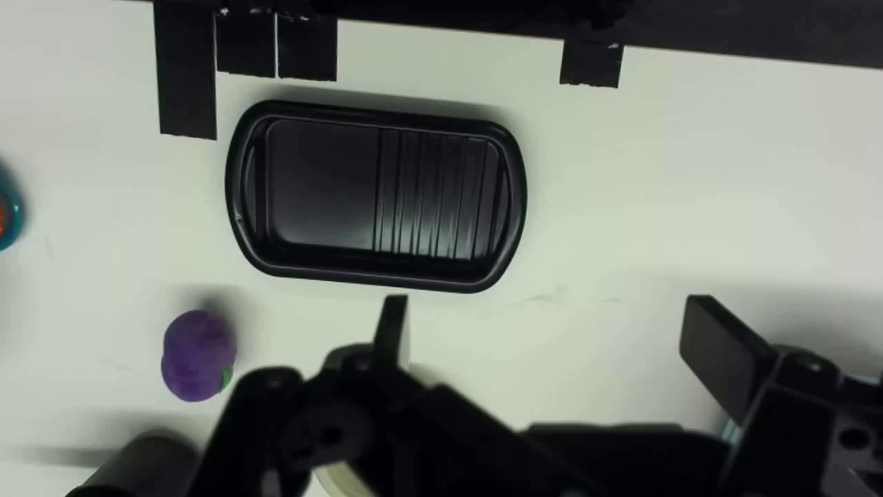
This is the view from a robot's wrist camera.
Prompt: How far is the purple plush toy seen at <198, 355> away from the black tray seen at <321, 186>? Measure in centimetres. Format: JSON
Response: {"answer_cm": 18.6}

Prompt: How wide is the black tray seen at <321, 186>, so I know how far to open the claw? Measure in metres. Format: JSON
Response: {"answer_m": 0.153}

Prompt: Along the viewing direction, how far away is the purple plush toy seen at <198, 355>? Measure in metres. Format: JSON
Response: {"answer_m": 0.448}

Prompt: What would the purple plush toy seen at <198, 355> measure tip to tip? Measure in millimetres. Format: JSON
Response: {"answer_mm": 83}

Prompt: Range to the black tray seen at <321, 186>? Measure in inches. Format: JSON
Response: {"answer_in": 18.0}

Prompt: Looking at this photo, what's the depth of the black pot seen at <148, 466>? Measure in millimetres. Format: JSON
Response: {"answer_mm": 498}

